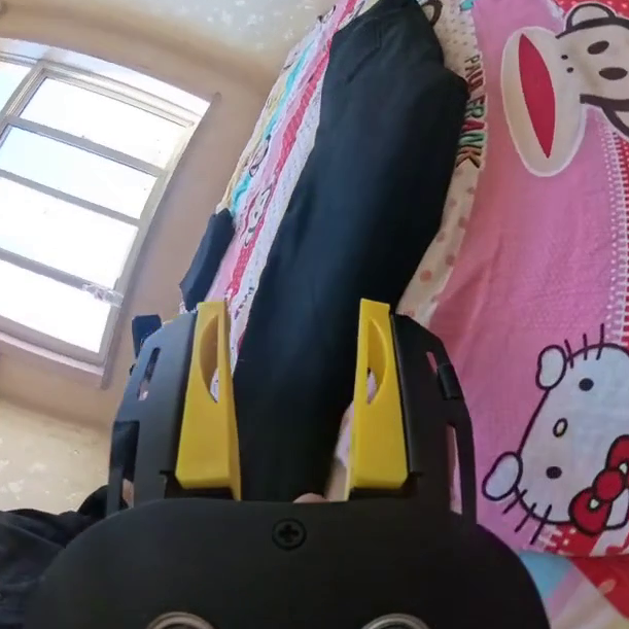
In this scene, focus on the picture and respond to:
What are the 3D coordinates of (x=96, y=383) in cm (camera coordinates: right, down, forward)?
(-151.4, 49.1, 161.2)

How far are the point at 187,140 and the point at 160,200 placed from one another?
0.518m

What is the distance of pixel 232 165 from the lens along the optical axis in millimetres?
1927

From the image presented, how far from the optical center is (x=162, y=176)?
1.898m

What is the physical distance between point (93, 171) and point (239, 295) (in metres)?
2.073

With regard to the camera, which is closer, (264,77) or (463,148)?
(463,148)

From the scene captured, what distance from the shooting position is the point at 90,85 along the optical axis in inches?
57.81

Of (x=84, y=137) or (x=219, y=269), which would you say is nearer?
(x=219, y=269)

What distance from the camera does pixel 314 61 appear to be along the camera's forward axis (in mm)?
949

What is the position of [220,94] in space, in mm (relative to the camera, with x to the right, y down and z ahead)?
(-712, -1763, 1817)

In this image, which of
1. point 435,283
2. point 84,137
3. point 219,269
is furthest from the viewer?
point 84,137

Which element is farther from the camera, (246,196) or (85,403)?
(85,403)

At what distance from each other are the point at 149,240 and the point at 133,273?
0.839ft

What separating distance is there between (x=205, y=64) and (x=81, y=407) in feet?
9.340

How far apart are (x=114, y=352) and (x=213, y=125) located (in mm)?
1839

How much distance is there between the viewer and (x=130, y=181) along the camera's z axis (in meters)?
1.805

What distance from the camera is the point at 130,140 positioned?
1761 mm

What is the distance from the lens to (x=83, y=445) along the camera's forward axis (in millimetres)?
1357

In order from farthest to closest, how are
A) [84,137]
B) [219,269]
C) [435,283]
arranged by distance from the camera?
[84,137]
[219,269]
[435,283]

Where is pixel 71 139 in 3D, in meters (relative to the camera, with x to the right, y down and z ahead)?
(-1.880, -1.392, 1.486)

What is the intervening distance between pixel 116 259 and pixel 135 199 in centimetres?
49.9

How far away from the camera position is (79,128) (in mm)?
1519

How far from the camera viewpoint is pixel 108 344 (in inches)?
65.50
